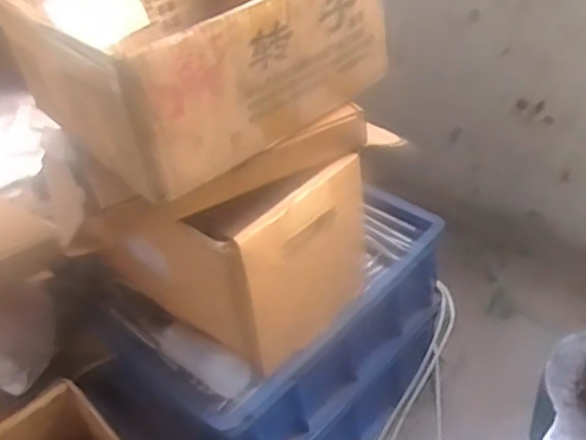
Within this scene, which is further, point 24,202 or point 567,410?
point 24,202

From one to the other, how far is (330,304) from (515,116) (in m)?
0.540

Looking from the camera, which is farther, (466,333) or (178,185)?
(466,333)

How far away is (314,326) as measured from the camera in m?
0.755

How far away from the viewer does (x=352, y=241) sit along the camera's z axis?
29.16 inches

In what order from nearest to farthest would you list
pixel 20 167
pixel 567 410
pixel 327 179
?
pixel 567 410 < pixel 327 179 < pixel 20 167

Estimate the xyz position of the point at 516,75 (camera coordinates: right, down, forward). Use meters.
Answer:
(0.366, -0.237, 1.066)

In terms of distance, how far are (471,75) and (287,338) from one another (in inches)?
25.14

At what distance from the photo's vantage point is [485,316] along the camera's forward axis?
109.9 centimetres

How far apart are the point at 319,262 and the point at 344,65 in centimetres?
20.9

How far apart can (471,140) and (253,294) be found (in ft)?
2.313

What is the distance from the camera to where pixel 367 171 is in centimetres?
129.2

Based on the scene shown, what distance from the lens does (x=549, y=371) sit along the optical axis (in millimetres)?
503

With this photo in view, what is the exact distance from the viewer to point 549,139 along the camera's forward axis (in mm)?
1085

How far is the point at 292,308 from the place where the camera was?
2.311 ft

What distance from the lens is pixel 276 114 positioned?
0.606 metres

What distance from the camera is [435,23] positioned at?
1.115m

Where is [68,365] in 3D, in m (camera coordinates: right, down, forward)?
(-0.310, 0.201, 0.929)

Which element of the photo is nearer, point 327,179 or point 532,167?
point 327,179

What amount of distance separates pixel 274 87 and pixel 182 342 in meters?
0.321

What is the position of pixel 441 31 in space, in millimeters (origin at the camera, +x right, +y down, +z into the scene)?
(255, -323, 1115)

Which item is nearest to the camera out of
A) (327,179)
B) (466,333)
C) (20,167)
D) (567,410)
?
(567,410)

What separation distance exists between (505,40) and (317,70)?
1.873 ft
